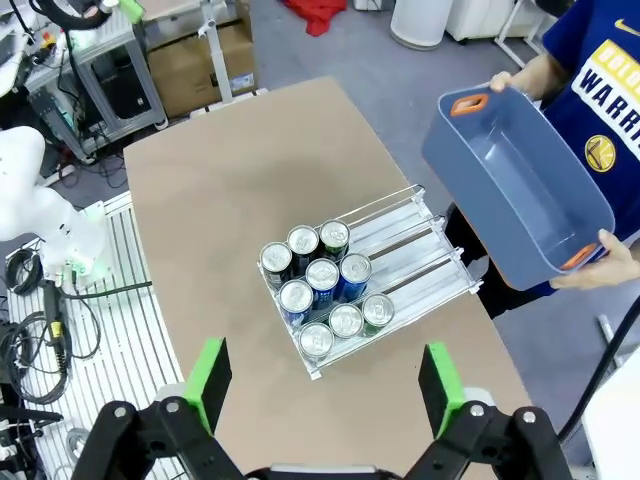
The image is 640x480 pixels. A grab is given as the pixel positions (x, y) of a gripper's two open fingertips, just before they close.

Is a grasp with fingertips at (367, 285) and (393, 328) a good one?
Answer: No

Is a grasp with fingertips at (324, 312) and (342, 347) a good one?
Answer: Yes

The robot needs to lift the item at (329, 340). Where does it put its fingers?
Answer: [[345, 302], [346, 347]]

